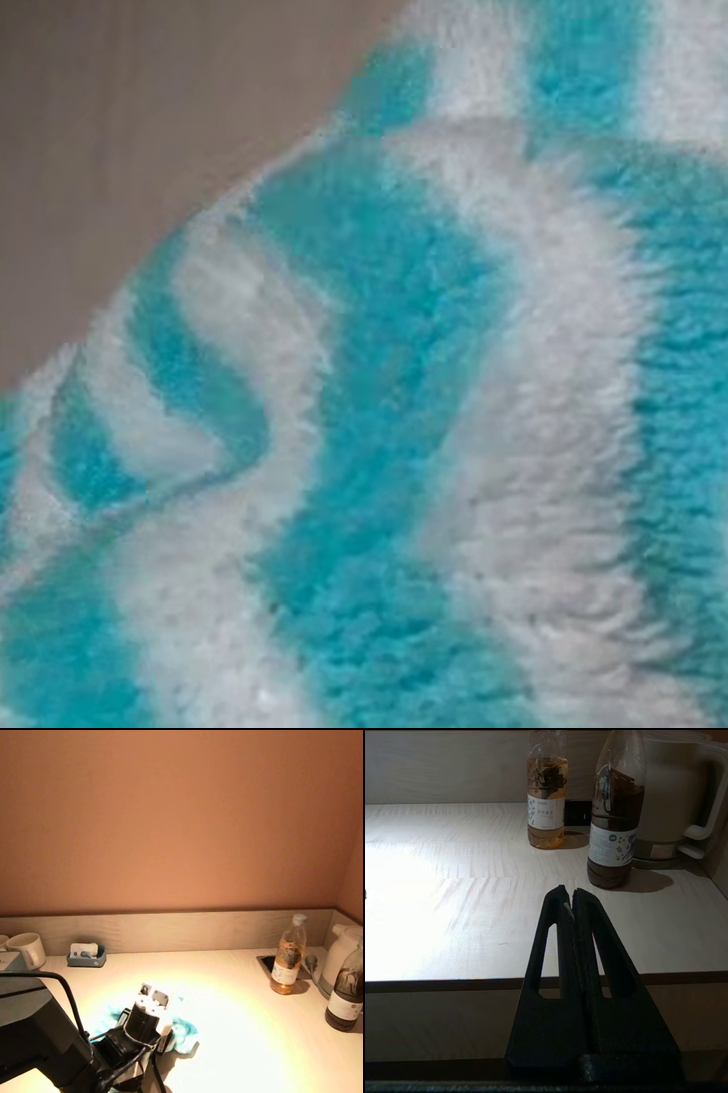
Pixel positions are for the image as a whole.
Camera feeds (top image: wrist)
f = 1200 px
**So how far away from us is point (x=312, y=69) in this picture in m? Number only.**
0.260

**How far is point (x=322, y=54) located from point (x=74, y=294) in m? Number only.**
0.072

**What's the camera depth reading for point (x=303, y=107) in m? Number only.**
0.255

